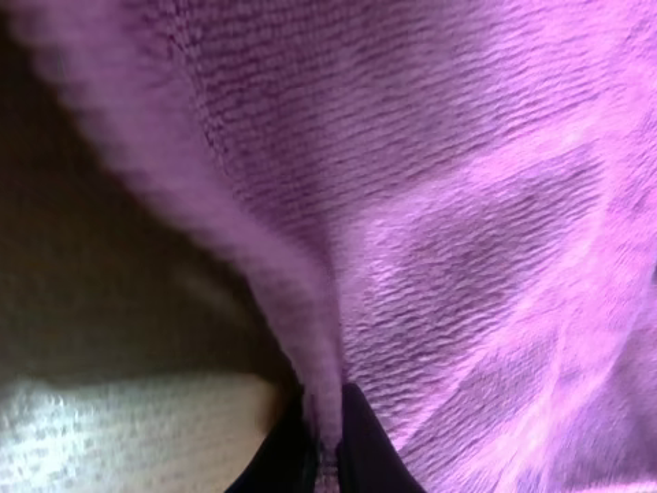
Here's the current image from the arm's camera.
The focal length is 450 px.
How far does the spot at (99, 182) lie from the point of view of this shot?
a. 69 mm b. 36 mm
a
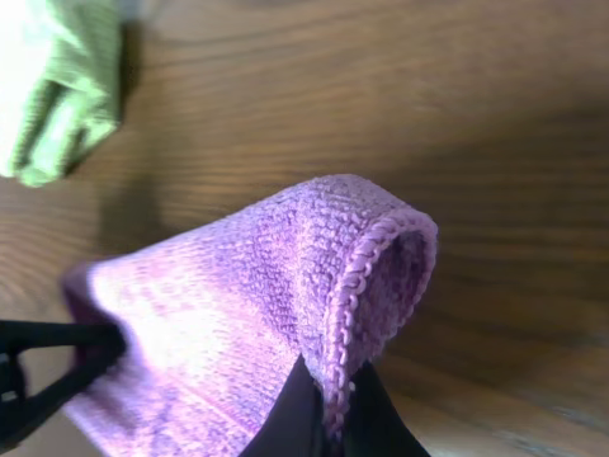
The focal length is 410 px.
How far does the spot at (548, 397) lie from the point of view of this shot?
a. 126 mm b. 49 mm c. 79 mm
a
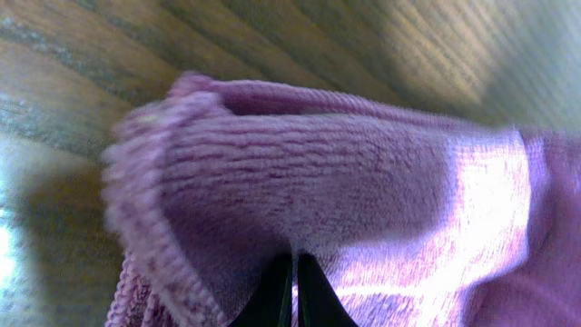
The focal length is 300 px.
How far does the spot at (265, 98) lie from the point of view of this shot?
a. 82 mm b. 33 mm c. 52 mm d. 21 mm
a
